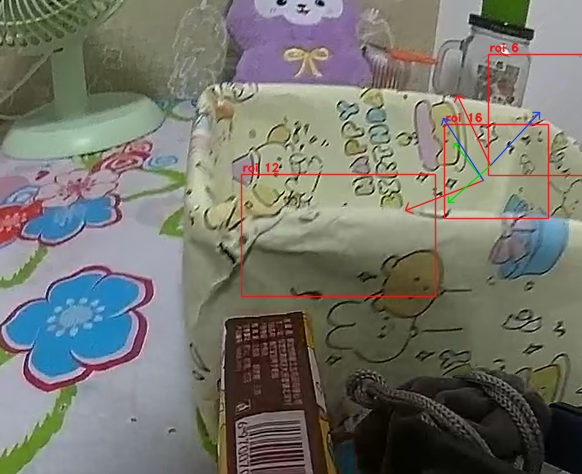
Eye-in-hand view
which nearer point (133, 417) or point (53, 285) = point (133, 417)
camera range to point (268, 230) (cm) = 13.3
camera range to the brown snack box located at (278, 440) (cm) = 9.4
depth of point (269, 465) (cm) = 8.9
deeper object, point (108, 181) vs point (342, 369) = point (108, 181)
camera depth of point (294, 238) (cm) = 13.3
